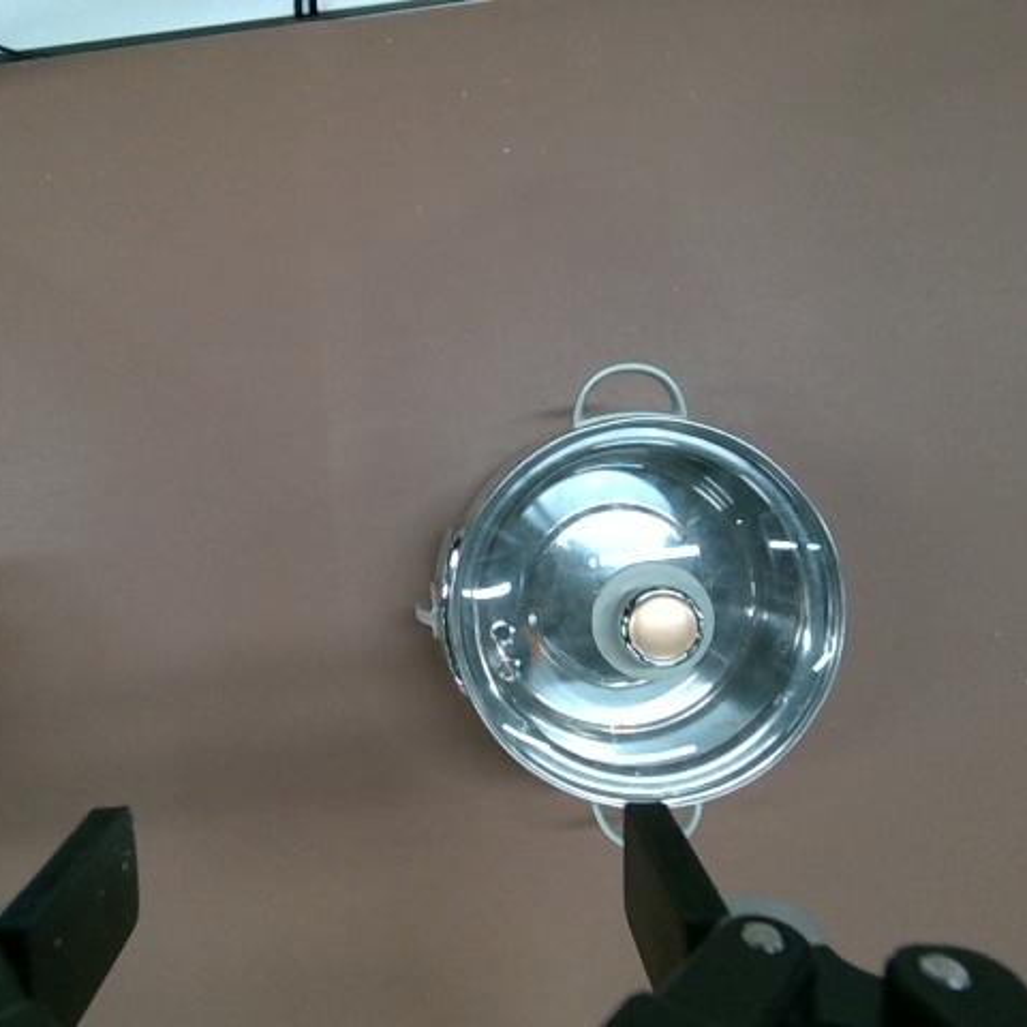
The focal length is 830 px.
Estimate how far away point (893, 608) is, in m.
0.62
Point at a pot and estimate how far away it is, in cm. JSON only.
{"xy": [636, 610], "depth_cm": 47.3}
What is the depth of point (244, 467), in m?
0.65
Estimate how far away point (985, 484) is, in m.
0.62
